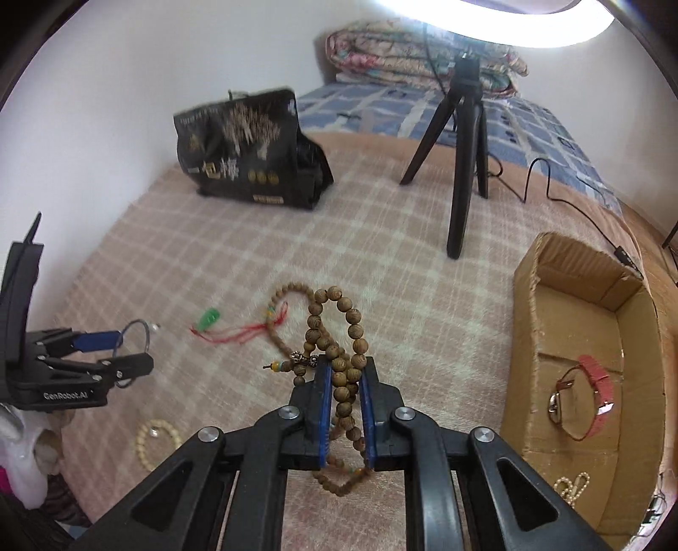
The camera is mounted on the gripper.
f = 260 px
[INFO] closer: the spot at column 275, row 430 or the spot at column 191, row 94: the spot at column 275, row 430
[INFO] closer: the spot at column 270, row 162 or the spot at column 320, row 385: the spot at column 320, row 385
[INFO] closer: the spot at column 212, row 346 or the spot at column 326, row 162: the spot at column 212, row 346
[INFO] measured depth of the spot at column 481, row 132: 204mm
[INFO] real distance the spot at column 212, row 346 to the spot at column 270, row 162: 205mm
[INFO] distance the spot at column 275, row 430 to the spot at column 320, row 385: 30mm
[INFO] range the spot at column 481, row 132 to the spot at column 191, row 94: 621mm
